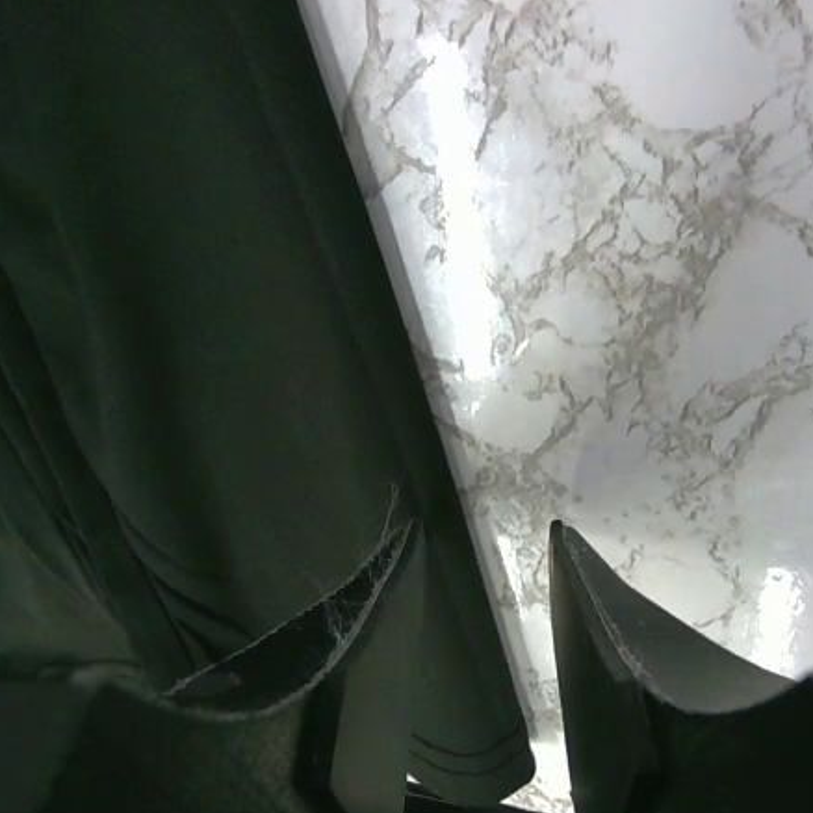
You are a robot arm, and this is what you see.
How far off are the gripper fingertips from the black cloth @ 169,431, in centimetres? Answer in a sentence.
Distance from the claw tips to the black cloth @ 169,431 is estimated at 8.7 cm.
